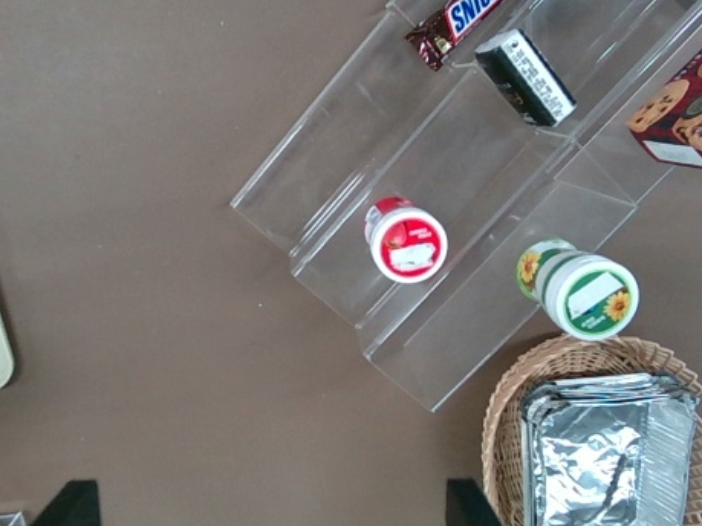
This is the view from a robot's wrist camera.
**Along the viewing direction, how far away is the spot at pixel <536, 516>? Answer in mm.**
622 mm

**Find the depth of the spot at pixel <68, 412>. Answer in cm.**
63.3 cm

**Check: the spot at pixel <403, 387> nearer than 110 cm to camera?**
Yep

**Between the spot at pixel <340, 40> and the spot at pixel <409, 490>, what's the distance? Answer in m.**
0.489 m

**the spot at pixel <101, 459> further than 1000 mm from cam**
Nope

